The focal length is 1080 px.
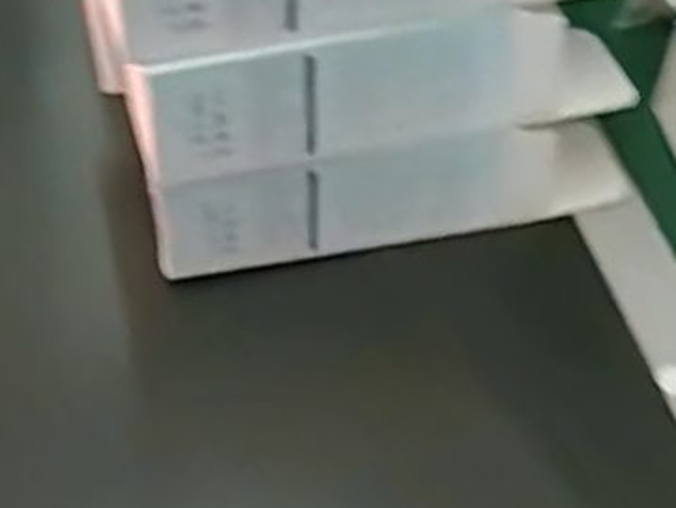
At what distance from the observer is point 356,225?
51.0 centimetres

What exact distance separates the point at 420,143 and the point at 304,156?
0.06 m

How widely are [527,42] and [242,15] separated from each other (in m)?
0.14

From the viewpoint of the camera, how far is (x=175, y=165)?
1.492ft

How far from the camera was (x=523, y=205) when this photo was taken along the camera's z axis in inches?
21.05

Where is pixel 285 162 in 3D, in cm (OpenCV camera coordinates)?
(-2.3, -4.0, 46.9)

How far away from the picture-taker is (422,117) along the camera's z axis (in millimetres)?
479

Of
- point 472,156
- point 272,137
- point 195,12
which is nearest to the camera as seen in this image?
point 195,12

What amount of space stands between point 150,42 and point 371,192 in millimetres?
132

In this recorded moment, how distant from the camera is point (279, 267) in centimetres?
51.2

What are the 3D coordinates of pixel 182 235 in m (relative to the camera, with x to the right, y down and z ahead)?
(-0.070, -0.008, 0.486)

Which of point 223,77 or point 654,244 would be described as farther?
point 654,244

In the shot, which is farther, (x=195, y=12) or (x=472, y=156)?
(x=472, y=156)

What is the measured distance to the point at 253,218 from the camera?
488mm

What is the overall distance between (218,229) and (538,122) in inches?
6.17

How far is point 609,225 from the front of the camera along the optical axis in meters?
0.54

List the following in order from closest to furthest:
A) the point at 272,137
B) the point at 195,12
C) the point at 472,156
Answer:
the point at 195,12, the point at 272,137, the point at 472,156

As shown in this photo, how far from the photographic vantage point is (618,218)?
1.789 ft

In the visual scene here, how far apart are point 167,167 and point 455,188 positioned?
14.2 centimetres

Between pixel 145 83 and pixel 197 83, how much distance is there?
0.02 metres

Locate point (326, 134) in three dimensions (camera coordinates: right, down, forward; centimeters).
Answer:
(-0.5, -5.2, 46.7)

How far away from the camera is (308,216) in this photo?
0.49 m
